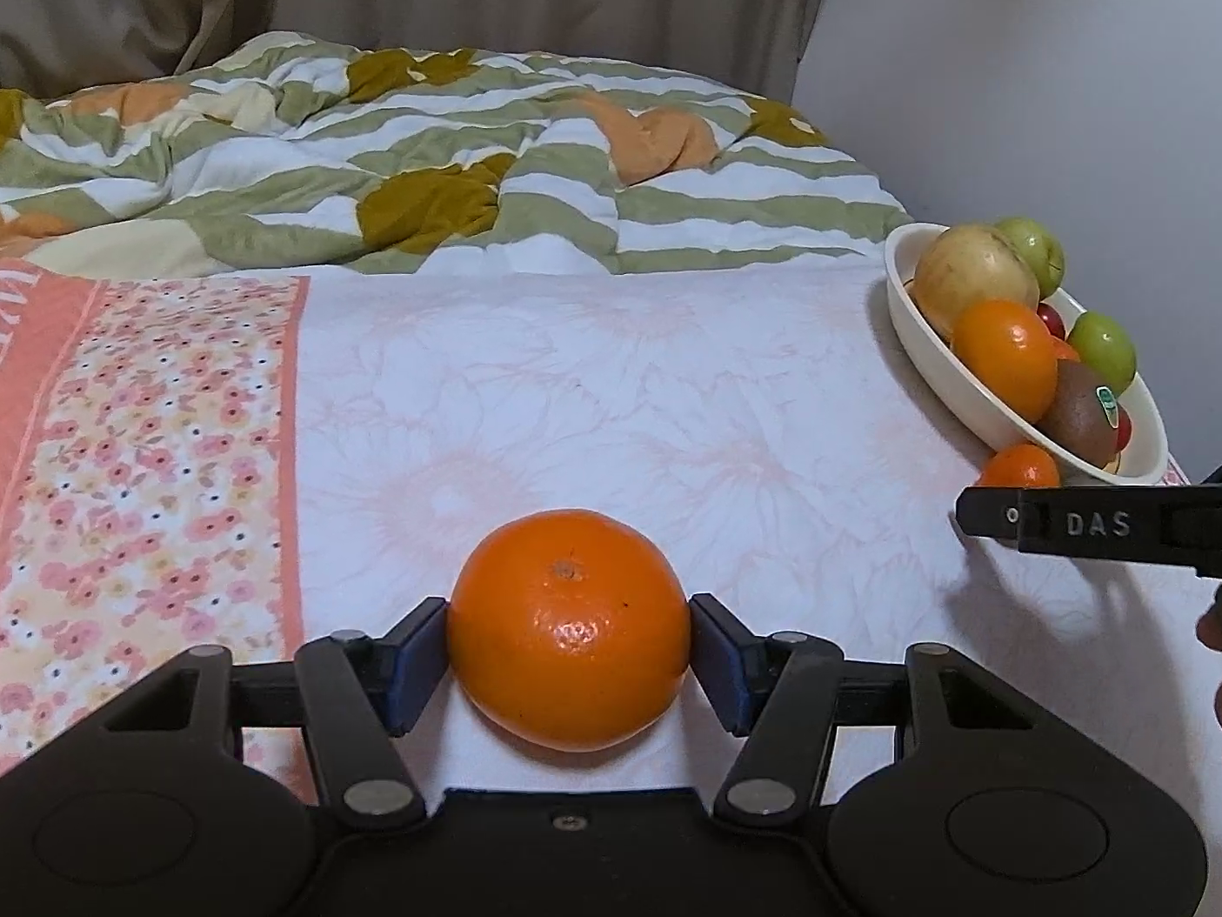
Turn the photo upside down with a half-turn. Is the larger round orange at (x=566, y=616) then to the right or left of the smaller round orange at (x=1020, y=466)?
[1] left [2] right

2

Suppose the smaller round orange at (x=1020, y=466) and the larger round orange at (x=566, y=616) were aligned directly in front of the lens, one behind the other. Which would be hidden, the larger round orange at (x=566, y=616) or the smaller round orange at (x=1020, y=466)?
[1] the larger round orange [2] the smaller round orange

2

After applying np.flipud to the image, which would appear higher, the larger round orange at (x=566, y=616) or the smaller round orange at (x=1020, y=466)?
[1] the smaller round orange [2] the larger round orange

2

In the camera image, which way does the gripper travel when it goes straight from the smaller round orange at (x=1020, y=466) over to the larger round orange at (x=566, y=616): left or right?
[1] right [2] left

2

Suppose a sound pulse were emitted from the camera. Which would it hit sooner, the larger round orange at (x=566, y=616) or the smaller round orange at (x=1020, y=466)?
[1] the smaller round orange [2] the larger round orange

2

